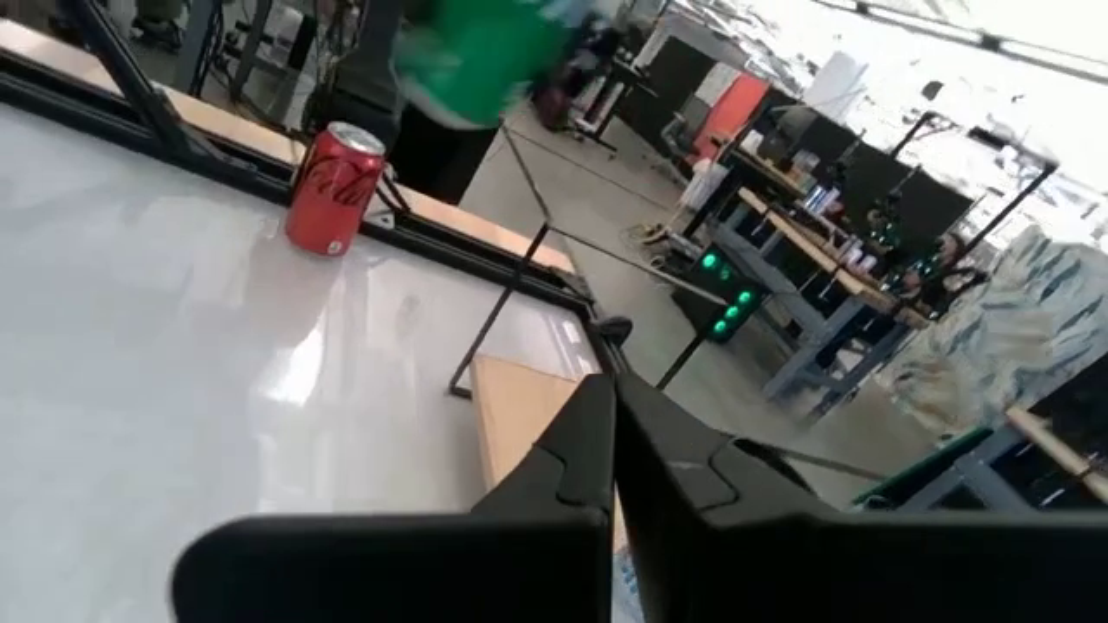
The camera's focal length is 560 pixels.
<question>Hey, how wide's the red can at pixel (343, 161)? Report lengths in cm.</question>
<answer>approximately 6.9 cm</answer>
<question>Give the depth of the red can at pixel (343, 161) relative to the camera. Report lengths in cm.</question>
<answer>approximately 51.8 cm</answer>
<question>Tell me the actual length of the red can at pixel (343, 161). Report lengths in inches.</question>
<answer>approximately 5.0 in</answer>
